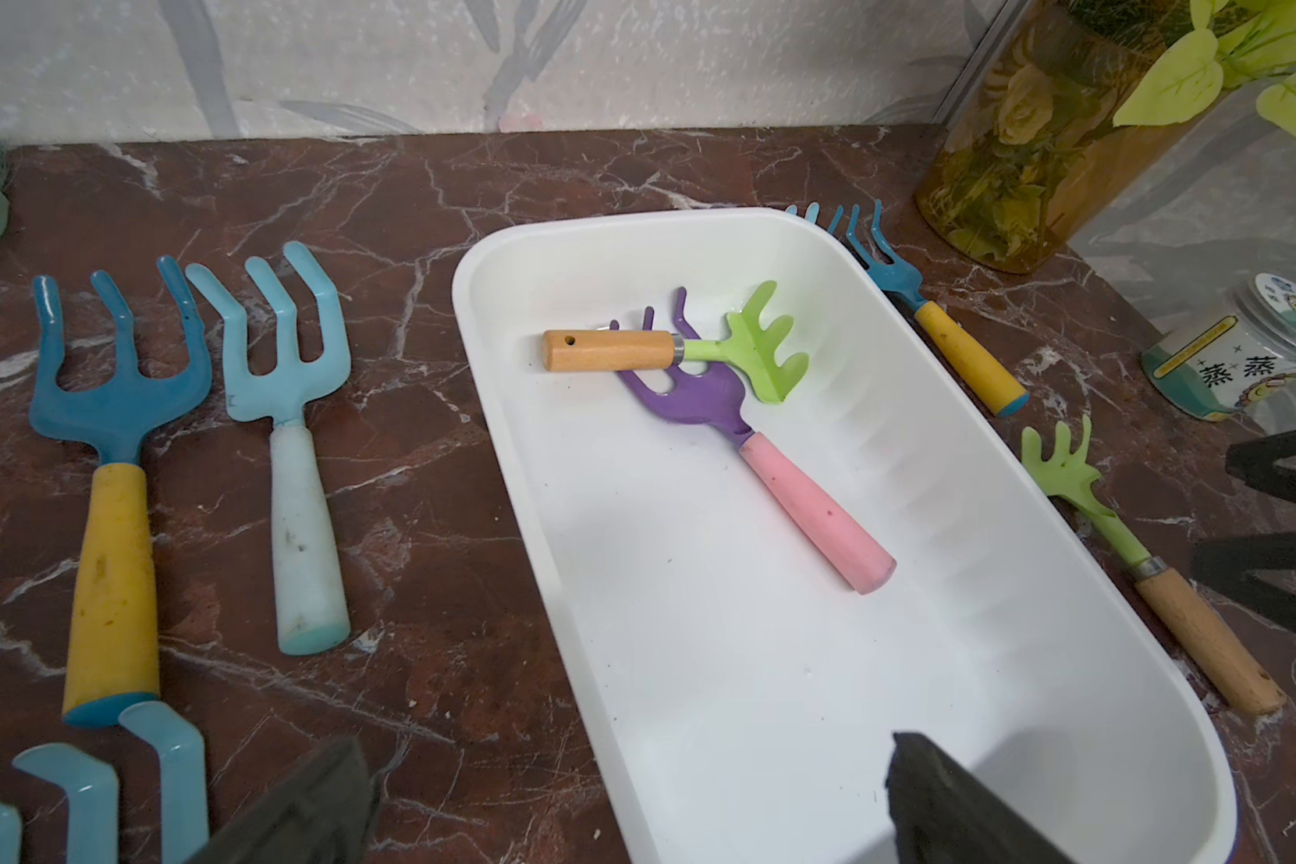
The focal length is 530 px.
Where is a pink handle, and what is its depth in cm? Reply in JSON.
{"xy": [865, 563], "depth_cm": 27.6}
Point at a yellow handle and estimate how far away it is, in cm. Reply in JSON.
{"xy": [985, 375], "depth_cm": 39.4}
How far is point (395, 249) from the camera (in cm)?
35.1
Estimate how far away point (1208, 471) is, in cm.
42.4
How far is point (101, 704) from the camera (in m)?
0.183
